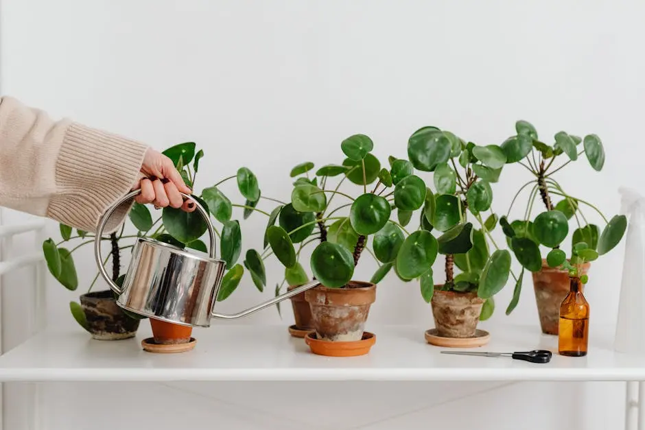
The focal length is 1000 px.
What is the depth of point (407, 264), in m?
1.727
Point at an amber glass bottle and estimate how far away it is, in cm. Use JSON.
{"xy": [573, 321], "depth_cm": 184.5}
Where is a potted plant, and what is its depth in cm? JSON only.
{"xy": [162, 230], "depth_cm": 200.5}
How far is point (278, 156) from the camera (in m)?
2.157
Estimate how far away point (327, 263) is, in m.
1.704
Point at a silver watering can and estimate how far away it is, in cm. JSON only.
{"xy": [174, 278], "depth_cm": 159.2}
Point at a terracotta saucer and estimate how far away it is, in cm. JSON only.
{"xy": [340, 345], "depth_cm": 181.0}
